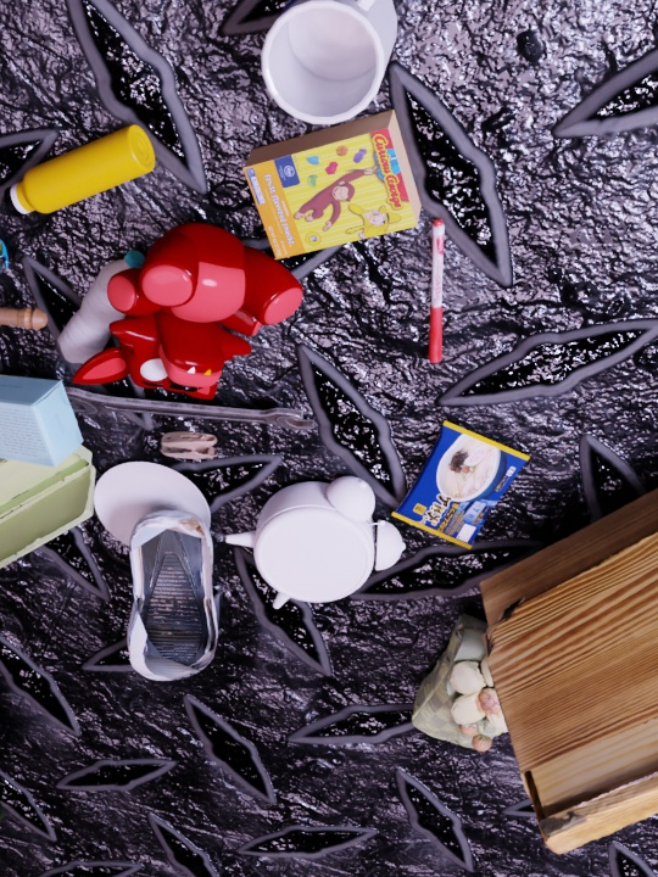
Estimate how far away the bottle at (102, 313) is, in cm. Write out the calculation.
Edges: (138, 251), (68, 362)
True size across the line of sight ≈ 12.7 cm
Size in the image = sqrt((138 - 68)^2 + (362 - 251)^2) = 131 px
Focal length ≈ 1120 px
Depth = focal length * true size / size in the image = 1120 * 12.7 / 131 = 108.6 cm
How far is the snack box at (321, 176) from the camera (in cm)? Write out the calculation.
Edges: (256, 209), (410, 166)
True size across the line of sight ≈ 13.5 cm
Size in the image = sqrt((410 - 256)^2 + (209 - 166)^2) = 160 px
Depth = focal length * true size / size in the image = 1120 * 13.5 / 160 = 94.5 cm
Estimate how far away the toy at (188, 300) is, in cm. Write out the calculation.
Edges: (223, 228), (76, 384)
True size across the line of sight ≈ 19.8 cm
Size in the image = sqrt((223 - 76)^2 + (384 - 228)^2) = 214 px
Depth = focal length * true size / size in the image = 1120 * 19.8 / 214 = 103.6 cm
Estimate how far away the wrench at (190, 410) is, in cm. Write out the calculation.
Edges: (69, 395), (312, 421)
True size across the line of sight ≈ 24.8 cm
Size in the image = sqrt((312 - 69)^2 + (421 - 395)^2) = 244 px
Depth = focal length * true size / size in the image = 1120 * 24.8 / 244 = 113.8 cm
